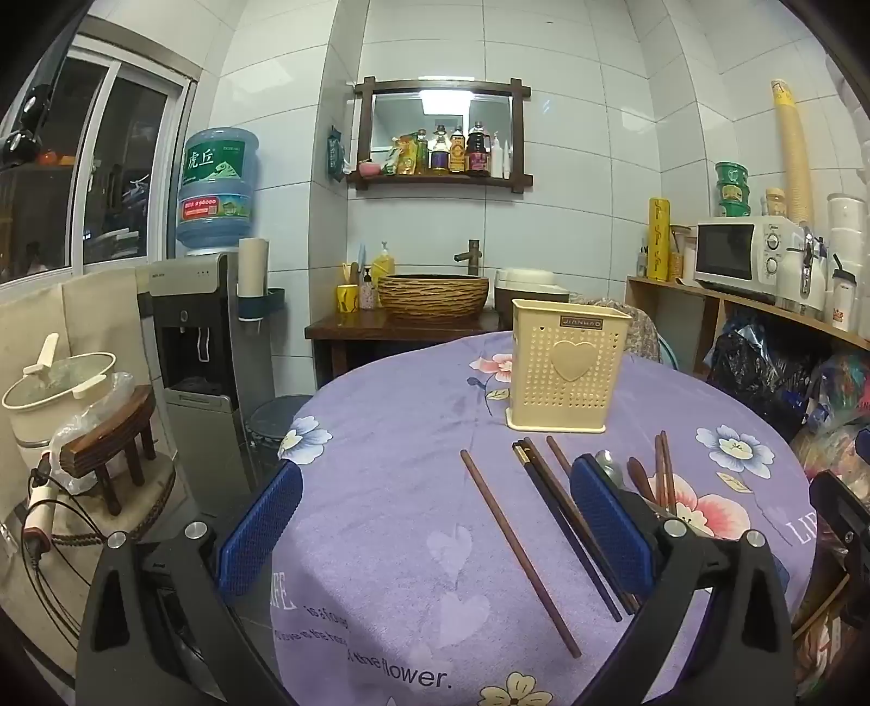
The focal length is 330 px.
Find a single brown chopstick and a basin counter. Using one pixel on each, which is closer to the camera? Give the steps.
Single brown chopstick: pixel (517, 549), depth ~ 22.2 cm
Basin counter: pixel (429, 303), depth ~ 99.3 cm
Comparison: 22.2 < 99.3
Answer: single brown chopstick
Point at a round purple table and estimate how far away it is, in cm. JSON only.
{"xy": [392, 489], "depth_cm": 29.2}
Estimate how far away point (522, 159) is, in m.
1.185
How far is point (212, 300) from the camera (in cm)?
75.3
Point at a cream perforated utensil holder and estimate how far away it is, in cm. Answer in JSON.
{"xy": [569, 370], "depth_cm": 36.9}
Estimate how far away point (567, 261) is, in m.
1.340
